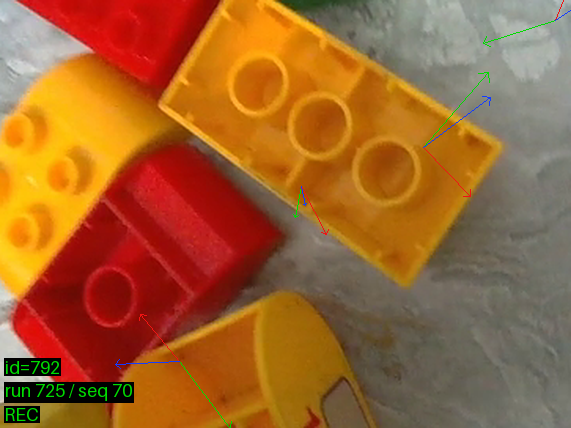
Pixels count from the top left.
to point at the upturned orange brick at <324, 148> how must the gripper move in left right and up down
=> The horizontal and vertical correction to target the upturned orange brick at <324, 148> is 0.8 cm to the left and 2.5 cm up.
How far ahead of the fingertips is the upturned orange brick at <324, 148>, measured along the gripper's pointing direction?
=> Ignoring sideways offset, the upturned orange brick at <324, 148> is ahead of the fingertips along the approach axis by 4.6 cm.
